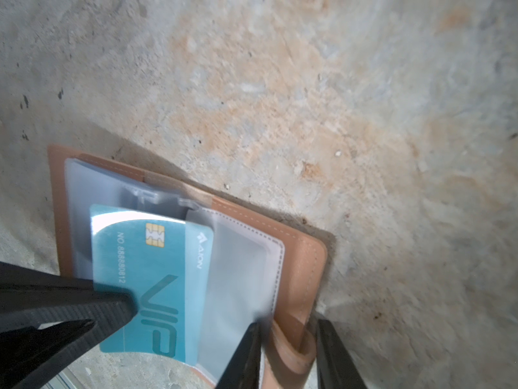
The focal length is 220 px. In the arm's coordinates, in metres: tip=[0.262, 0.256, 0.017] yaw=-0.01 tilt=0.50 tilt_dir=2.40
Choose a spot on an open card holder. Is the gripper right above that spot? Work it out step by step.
Open card holder: pixel (301, 263)
Going straight down, the gripper lands at: (291, 330)
Error right in the image ≈ 0.004 m
Error up in the image ≈ 0.029 m
Image right, in the arm's axes = (cos(yaw), sin(yaw)) = (cos(-0.01), sin(-0.01)) = (1.000, -0.010)
Image up, in the arm's axes = (-sin(yaw), cos(yaw)) = (0.010, 1.000)
Move = error right * image right + error up * image up = 0.004 * (1.000, -0.010) + 0.029 * (0.010, 1.000) = (0.004, 0.029) m
Target = tip + move = (0.262, 0.256) + (0.004, 0.029) = (0.266, 0.285) m
Length of the move = sqrt(0.004^2 + 0.029^2) = 0.029 m
Lined up (within 0.02 m)? 0.029 >= 0.02, so no
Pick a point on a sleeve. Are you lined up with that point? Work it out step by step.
Sleeve: pixel (237, 269)
Going straight down, the gripper lands at: (291, 330)
Error right in the image ≈ -0.027 m
Error up in the image ≈ 0.022 m
Image right, in the arm's axes = (cos(yaw), sin(yaw)) = (cos(-0.01), sin(-0.01)) = (1.000, -0.010)
Image up, in the arm's axes = (-sin(yaw), cos(yaw)) = (0.010, 1.000)
Move = error right * image right + error up * image up = -0.027 * (1.000, -0.010) + 0.022 * (0.010, 1.000) = (-0.027, 0.022) m
Target = tip + move = (0.262, 0.256) + (-0.027, 0.022) = (0.235, 0.278) m
Length of the move = sqrt((-0.027)^2 + 0.022^2) = 0.035 m
Lined up (within 0.02 m)? 0.035 >= 0.02, so no
